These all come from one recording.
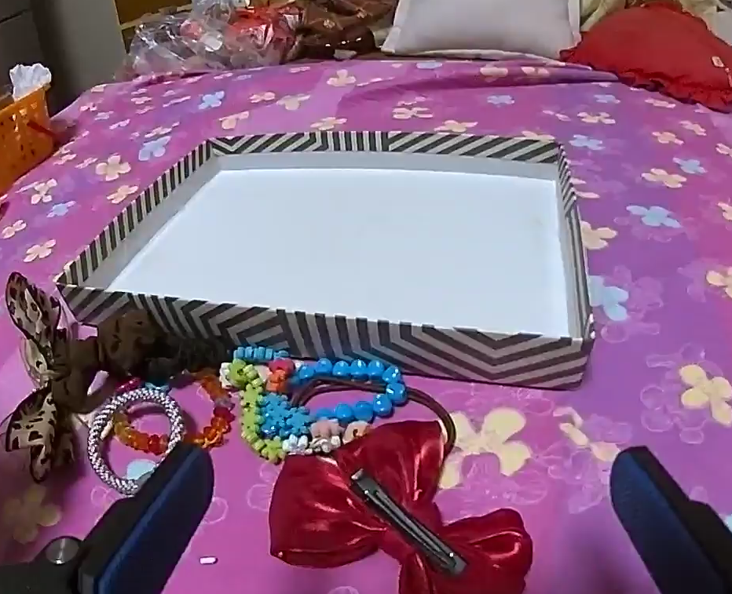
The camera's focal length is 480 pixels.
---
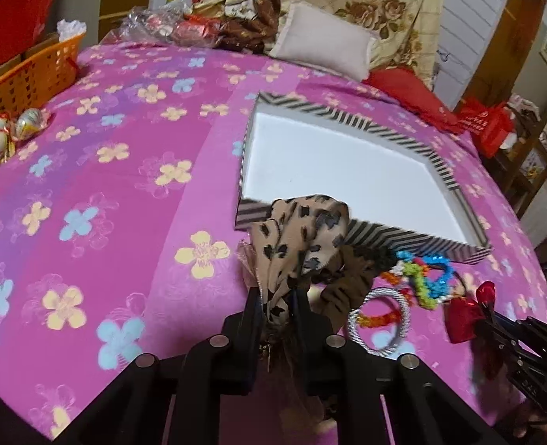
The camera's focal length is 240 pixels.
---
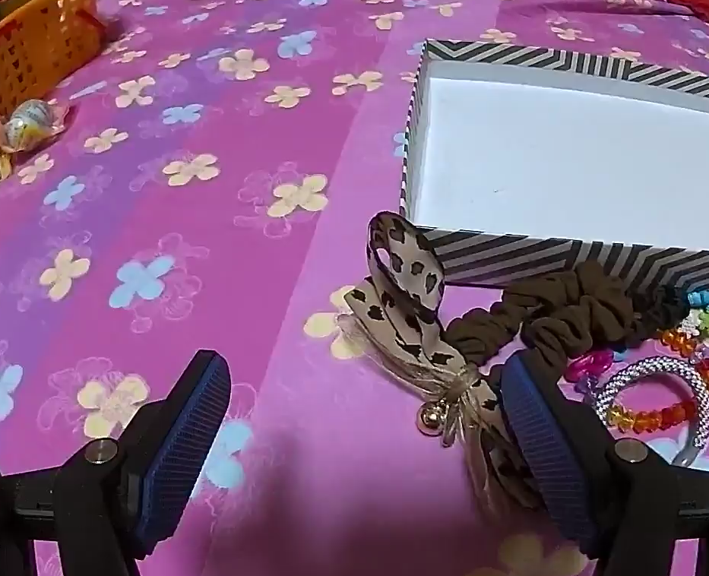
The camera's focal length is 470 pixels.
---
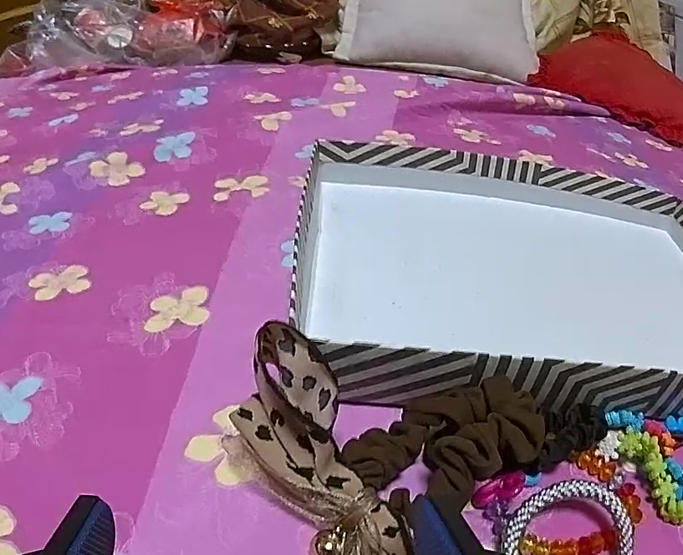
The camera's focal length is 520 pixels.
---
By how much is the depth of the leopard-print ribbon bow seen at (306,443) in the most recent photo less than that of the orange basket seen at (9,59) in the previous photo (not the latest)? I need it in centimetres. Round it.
19
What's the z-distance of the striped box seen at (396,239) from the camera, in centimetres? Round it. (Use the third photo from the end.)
20
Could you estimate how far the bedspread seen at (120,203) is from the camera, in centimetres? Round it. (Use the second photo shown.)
18
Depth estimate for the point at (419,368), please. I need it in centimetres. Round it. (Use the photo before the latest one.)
18
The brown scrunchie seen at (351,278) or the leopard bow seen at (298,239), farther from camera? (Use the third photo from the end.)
brown scrunchie
